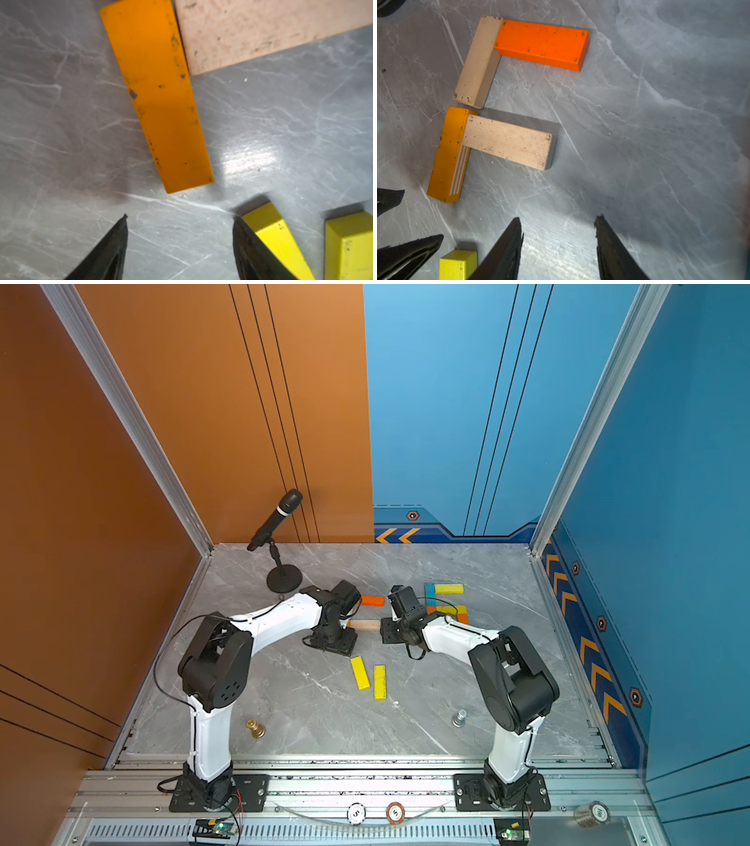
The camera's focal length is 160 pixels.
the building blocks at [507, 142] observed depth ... 0.137 m
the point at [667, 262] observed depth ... 0.115 m
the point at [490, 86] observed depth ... 0.163 m
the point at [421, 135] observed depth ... 0.183 m
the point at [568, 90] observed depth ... 0.144 m
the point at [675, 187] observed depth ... 0.118 m
